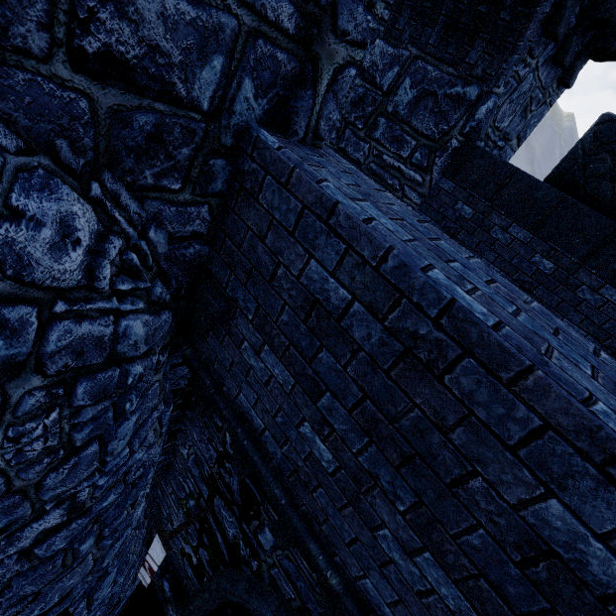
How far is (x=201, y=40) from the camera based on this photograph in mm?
1948

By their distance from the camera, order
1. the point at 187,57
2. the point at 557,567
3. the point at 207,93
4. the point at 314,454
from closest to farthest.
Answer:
the point at 557,567 < the point at 187,57 < the point at 207,93 < the point at 314,454

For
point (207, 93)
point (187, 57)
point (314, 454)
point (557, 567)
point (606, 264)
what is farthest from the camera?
point (606, 264)

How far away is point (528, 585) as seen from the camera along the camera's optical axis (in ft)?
5.50

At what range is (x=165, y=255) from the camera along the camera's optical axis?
2.84 metres

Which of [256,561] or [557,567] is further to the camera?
[256,561]

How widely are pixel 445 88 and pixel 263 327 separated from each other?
4.58m

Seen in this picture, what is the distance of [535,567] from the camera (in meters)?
1.64

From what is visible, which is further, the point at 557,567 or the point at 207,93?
the point at 207,93

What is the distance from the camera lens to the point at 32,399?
6.80ft

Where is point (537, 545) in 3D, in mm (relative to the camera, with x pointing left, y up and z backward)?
(-1174, -1216, -1613)

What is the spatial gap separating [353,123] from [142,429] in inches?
232

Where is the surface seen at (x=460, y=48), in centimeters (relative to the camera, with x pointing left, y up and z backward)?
(-213, 362, -448)

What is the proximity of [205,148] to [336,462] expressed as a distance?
264cm

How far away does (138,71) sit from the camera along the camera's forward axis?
6.10 ft

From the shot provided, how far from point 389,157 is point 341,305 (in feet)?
14.1

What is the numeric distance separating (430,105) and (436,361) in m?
4.73

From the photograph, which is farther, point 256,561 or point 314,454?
point 256,561

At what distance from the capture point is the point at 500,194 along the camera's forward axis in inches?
178

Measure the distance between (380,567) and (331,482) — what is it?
0.68 metres

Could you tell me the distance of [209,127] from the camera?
2.34 meters

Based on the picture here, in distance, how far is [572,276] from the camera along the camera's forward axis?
4.14m

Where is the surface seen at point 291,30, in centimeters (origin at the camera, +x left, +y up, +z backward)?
(12, 193, -224)
